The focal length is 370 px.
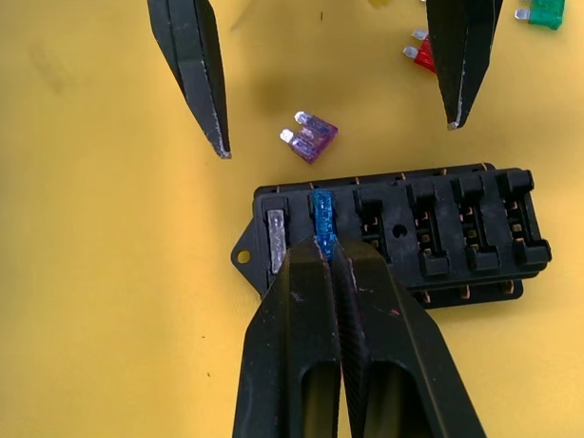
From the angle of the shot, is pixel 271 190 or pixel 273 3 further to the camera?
pixel 273 3

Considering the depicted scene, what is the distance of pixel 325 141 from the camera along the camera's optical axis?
0.487 ft

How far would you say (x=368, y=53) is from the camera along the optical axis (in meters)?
0.164

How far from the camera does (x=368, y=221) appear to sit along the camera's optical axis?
12.1cm

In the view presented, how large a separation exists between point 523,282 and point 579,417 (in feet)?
0.157

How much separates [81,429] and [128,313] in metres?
0.040

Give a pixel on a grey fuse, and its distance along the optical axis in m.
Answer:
[277,241], 0.115 m

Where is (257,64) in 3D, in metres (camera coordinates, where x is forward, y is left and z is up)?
(0.161, 0.015, 0.066)

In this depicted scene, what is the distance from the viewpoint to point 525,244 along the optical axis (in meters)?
0.114

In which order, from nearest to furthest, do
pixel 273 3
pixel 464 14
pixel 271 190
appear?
pixel 464 14 < pixel 271 190 < pixel 273 3

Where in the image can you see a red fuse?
(423,53)

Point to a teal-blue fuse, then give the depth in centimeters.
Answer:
(322, 223), 11.5 centimeters

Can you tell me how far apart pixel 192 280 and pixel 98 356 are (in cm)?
4.1

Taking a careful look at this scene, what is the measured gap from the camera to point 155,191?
0.145m

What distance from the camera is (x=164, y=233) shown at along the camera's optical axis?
0.141 metres

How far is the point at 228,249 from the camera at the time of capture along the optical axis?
5.51 inches

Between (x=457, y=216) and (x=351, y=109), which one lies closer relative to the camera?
(x=457, y=216)

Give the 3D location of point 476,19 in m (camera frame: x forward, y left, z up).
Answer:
(0.104, -0.052, 0.056)

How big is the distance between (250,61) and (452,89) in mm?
86

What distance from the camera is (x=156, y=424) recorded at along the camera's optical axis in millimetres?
125
